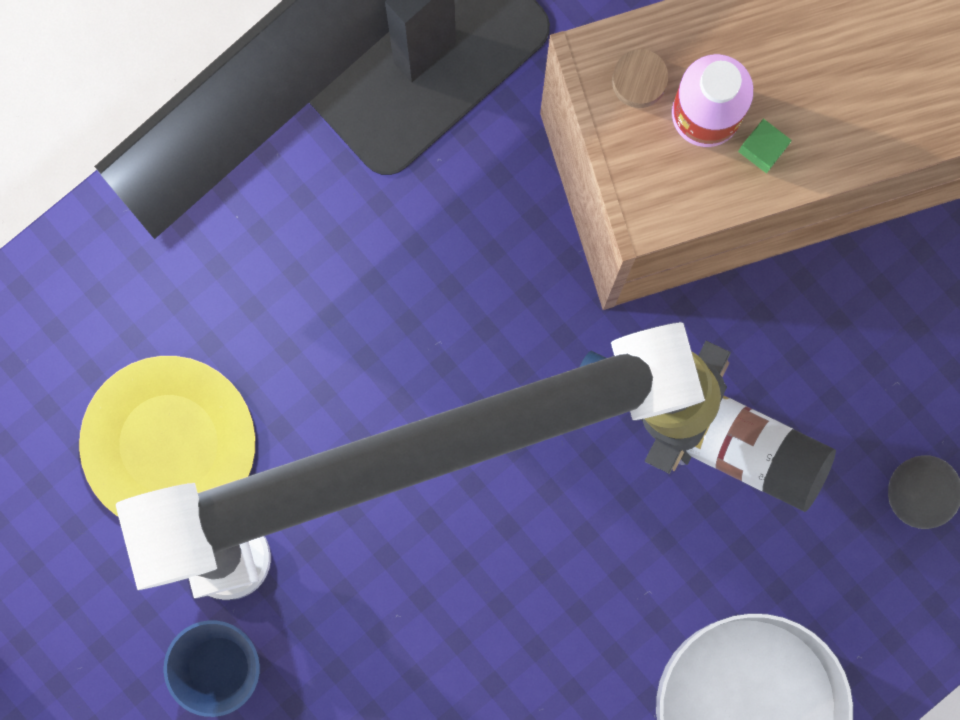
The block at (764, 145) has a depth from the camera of 2.3m.
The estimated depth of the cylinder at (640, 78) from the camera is 2.4m.
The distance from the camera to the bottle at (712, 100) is 2.2m.
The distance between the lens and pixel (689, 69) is 2.3m.
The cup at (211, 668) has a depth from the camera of 2.7m.
